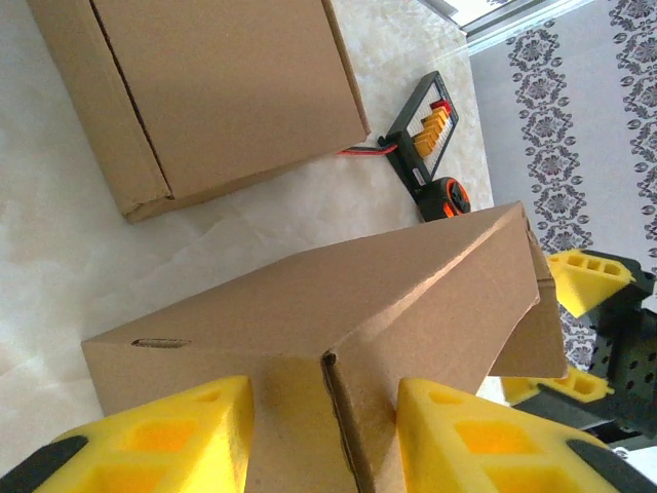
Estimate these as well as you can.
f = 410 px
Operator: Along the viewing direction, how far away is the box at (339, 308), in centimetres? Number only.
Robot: 11.1
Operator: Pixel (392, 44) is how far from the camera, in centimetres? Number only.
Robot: 43.3
